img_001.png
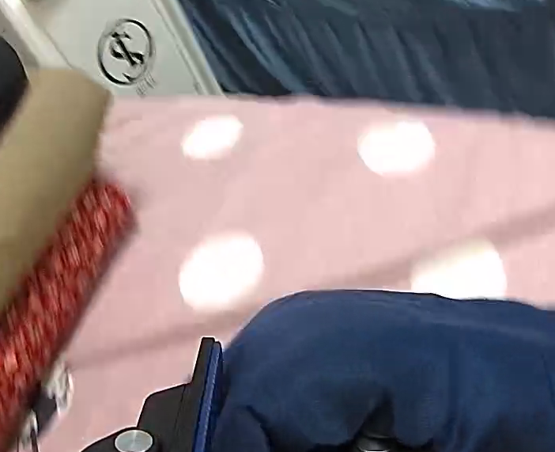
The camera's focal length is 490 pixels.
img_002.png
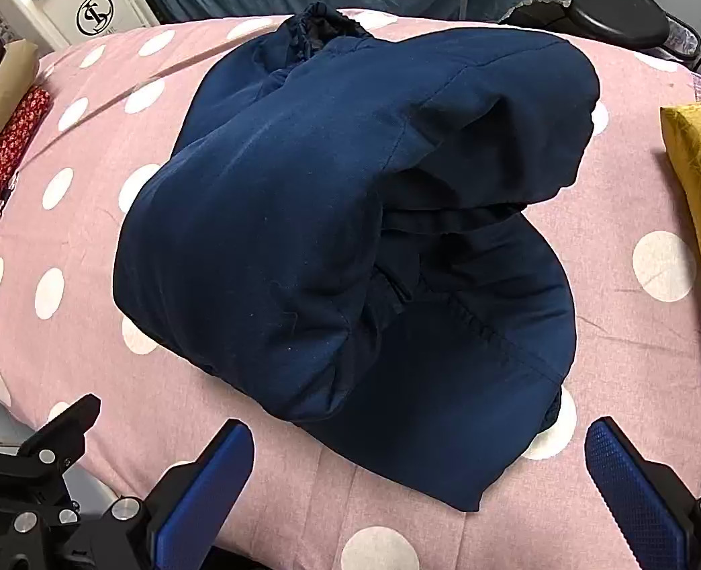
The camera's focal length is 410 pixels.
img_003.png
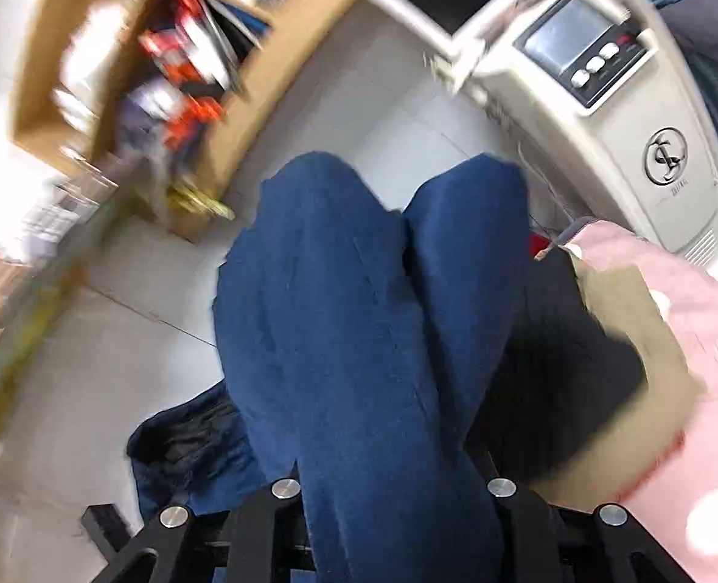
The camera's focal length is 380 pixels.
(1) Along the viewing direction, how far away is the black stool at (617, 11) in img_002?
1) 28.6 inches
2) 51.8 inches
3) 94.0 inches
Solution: 1) 28.6 inches
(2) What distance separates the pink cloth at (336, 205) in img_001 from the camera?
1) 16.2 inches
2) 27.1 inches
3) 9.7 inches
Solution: 1) 16.2 inches
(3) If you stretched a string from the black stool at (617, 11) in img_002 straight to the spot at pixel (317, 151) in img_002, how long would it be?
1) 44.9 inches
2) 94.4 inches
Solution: 1) 44.9 inches
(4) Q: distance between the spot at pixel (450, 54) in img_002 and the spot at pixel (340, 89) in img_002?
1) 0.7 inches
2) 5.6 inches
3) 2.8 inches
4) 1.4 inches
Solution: 4) 1.4 inches
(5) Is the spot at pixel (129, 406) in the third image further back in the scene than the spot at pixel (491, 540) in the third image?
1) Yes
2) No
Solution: 1) Yes
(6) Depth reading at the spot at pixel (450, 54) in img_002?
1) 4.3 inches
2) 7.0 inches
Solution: 1) 4.3 inches
